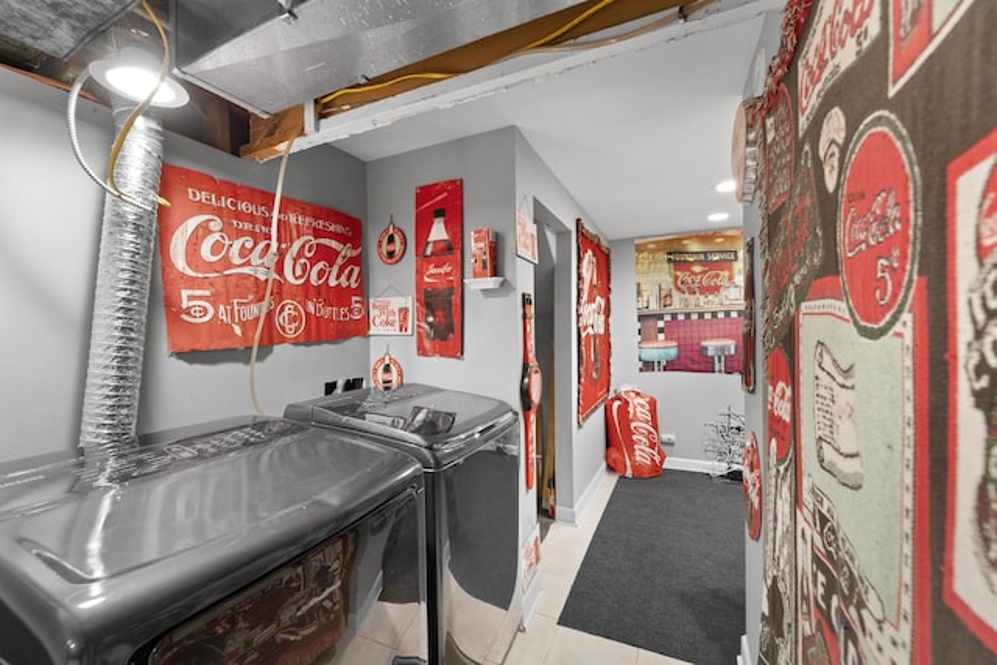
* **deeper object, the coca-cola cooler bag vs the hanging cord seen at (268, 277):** the coca-cola cooler bag
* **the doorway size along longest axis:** 1.96 m
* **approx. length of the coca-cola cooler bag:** 0.66 m
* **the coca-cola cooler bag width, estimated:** 0.37 m
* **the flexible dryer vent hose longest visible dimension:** 0.99 m
